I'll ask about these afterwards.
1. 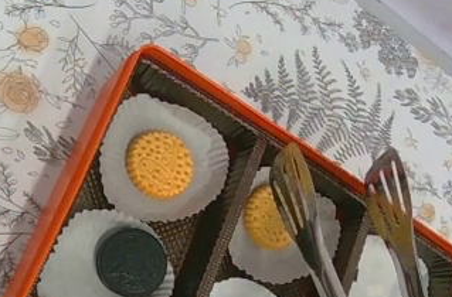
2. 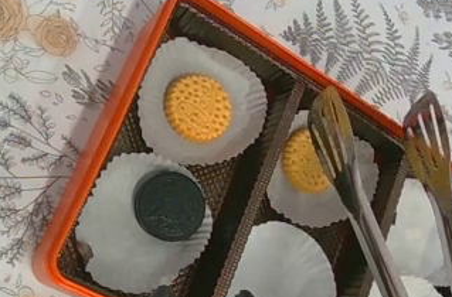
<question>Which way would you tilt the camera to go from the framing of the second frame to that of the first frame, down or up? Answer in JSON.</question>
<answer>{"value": "up"}</answer>
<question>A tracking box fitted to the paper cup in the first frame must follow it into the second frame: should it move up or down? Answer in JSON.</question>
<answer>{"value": "up"}</answer>
